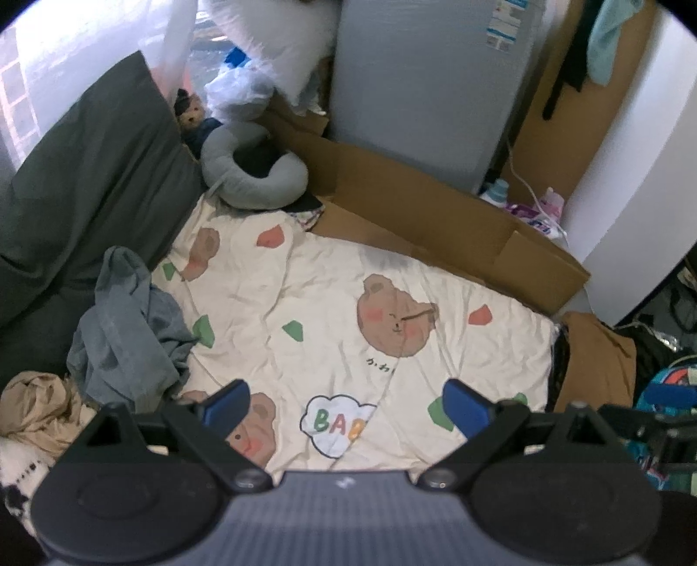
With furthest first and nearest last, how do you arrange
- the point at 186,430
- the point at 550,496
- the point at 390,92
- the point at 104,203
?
1. the point at 390,92
2. the point at 104,203
3. the point at 186,430
4. the point at 550,496

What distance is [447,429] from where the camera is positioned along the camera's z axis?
23.54 inches

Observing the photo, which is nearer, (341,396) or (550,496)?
(550,496)

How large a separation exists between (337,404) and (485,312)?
0.445m

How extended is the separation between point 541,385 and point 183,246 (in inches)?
36.98

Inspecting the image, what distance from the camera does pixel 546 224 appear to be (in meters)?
0.711

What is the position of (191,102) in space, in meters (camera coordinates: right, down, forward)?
(-0.415, -0.522, 0.650)

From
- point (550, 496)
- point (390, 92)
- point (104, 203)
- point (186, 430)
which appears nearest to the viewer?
point (550, 496)

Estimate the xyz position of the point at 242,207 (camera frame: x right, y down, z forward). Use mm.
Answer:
(-269, -238, 748)

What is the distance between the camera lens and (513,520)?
0.138 ft

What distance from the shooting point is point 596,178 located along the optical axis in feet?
2.191

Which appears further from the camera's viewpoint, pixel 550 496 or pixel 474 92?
pixel 474 92

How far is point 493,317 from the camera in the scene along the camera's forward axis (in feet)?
2.529

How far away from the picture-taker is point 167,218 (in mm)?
662

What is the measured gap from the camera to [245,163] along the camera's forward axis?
0.743m

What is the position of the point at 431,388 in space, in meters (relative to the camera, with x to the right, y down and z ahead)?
(0.170, 0.179, 0.648)

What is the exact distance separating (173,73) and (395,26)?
1.786ft

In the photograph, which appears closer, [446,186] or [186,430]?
[186,430]

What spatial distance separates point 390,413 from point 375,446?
7.6 cm

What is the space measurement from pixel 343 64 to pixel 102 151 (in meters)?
0.602

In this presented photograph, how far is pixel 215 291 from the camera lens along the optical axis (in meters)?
0.689

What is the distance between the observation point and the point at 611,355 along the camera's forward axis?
2.052ft

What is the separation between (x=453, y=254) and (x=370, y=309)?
0.309 meters
